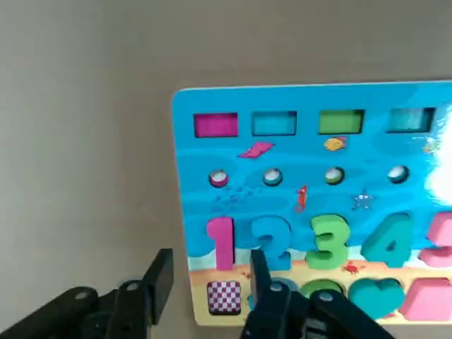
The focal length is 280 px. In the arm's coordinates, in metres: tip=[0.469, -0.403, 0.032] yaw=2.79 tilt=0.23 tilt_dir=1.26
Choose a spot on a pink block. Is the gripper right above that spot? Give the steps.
Pink block: at (429, 296)
Going straight down, the gripper lands at: (214, 240)
Offset right in the image ≈ 0.146 m
Offset up in the image ≈ -0.044 m
Image right, in the arm's axes = (cos(yaw), sin(yaw)) = (cos(2.79), sin(2.79)) = (-0.939, 0.344)
Image up, in the arm's axes = (-sin(yaw), cos(yaw)) = (-0.344, -0.939)
Move = offset right × image right + offset up × image up = 0.146 × (-0.939, 0.344) + (-0.044) × (-0.344, -0.939) = (-0.122, 0.092) m
New position = tip + move = (0.469, -0.403) + (-0.122, 0.092) = (0.347, -0.311) m
Distance to move = √((-0.122)² + 0.092²) = 0.153 m
Lined up (within 0.02 m)? 0.153 ≥ 0.02, so no
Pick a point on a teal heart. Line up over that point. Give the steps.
Teal heart: at (377, 296)
Going straight down, the gripper lands at: (214, 240)
Offset right in the image ≈ 0.111 m
Offset up in the image ≈ -0.044 m
Image right, in the arm's axes = (cos(yaw), sin(yaw)) = (cos(2.79), sin(2.79)) = (-0.939, 0.344)
Image up, in the arm's axes = (-sin(yaw), cos(yaw)) = (-0.344, -0.939)
Move = offset right × image right + offset up × image up = 0.111 × (-0.939, 0.344) + (-0.044) × (-0.344, -0.939) = (-0.089, 0.079) m
New position = tip + move = (0.469, -0.403) + (-0.089, 0.079) = (0.380, -0.324) m
Distance to move = √((-0.089)² + 0.079²) = 0.119 m
Lined up already (within 0.02 m)? 0.119 ≥ 0.02, so no
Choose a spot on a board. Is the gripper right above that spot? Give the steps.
Board: at (327, 176)
Going straight down, the gripper lands at: (214, 240)
Offset right in the image ≈ 0.069 m
Offset up in the image ≈ 0.042 m
Image right, in the arm's axes = (cos(yaw), sin(yaw)) = (cos(2.79), sin(2.79)) = (-0.939, 0.344)
Image up, in the arm's axes = (-sin(yaw), cos(yaw)) = (-0.344, -0.939)
Move = offset right × image right + offset up × image up = 0.069 × (-0.939, 0.344) + 0.042 × (-0.344, -0.939) = (-0.079, -0.016) m
New position = tip + move = (0.469, -0.403) + (-0.079, -0.016) = (0.390, -0.419) m
Distance to move = √((-0.079)² + (-0.016)²) = 0.081 m
Lined up (within 0.02 m)? 0.081 ≥ 0.02, so no
